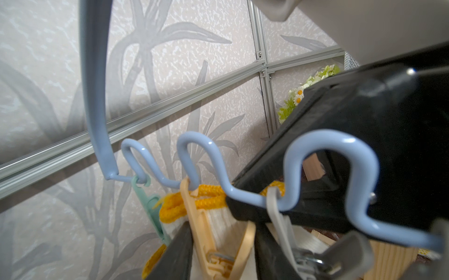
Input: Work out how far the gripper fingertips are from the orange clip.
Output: 0.7 inches
